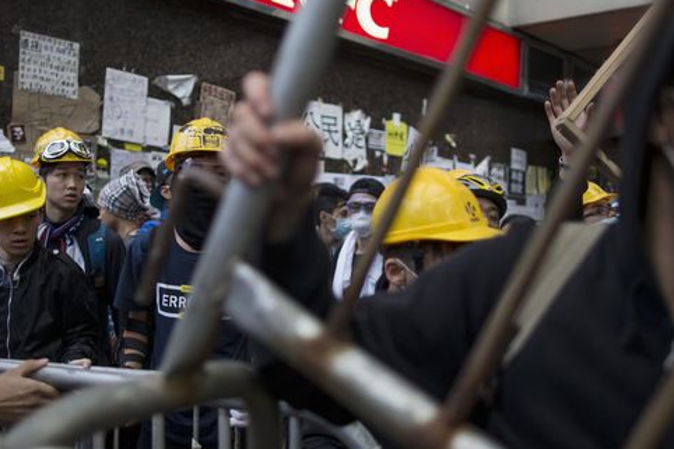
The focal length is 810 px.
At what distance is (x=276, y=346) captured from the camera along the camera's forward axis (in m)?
1.03

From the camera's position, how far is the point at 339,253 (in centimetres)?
560

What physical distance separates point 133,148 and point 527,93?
6.42 metres

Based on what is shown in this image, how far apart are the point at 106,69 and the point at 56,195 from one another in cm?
246

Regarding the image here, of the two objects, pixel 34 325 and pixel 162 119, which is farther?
pixel 162 119

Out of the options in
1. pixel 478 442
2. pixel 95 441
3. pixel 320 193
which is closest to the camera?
pixel 478 442

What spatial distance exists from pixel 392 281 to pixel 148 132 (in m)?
4.89

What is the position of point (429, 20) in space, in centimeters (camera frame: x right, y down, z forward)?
(115, -251, 1014)

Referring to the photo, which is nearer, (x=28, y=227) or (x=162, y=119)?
(x=28, y=227)

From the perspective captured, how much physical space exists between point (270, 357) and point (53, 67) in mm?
6164

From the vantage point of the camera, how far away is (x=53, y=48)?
687cm

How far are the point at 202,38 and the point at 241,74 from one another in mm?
591

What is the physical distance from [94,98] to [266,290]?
6.45m

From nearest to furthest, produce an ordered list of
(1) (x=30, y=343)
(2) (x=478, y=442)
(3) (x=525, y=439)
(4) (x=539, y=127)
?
1. (2) (x=478, y=442)
2. (3) (x=525, y=439)
3. (1) (x=30, y=343)
4. (4) (x=539, y=127)

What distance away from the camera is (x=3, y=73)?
655 cm

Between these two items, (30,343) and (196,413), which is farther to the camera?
(30,343)

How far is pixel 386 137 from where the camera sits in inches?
390

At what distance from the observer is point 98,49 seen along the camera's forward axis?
7163mm

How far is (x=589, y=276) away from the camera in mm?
1314

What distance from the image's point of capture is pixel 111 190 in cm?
656

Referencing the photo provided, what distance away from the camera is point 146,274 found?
1.22 m

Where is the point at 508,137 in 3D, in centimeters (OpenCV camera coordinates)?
(252, -127, 1191)

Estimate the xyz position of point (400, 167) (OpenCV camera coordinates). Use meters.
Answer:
(0.79, -0.71, 10.09)
